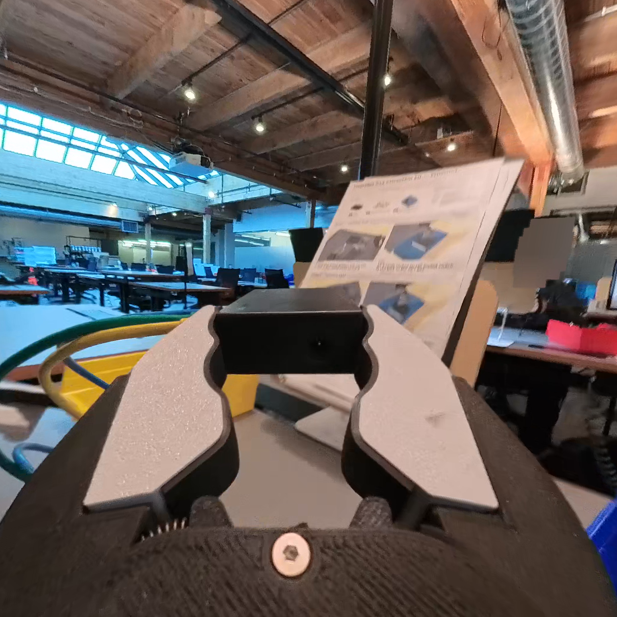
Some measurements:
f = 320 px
Calculate the distance from the black switch @ 291,336 to point 432,32. Answer in a sentence.

It comes to 328.0 cm.

Distance of point 292,50 relative to point 290,349? Tell me briefly.

Approximately 394.6 cm.

What's the z-distance of point 290,349 from the camera? Answer in a sentence.

It's 11.6 cm away.

How far is point 440,284 from point 521,491? Tell me briefly.

Roughly 44.5 cm in a straight line.

Give me the depth of point 432,32. Tell me briefly.

Approximately 255.8 cm.

